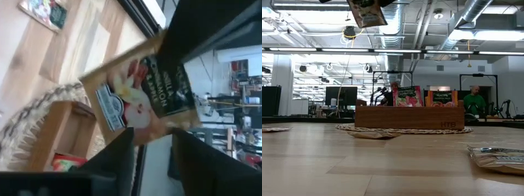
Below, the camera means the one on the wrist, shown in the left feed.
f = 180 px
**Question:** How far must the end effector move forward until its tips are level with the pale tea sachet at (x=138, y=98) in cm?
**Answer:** 2 cm

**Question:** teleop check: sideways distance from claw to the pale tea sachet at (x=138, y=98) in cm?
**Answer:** left: 1 cm

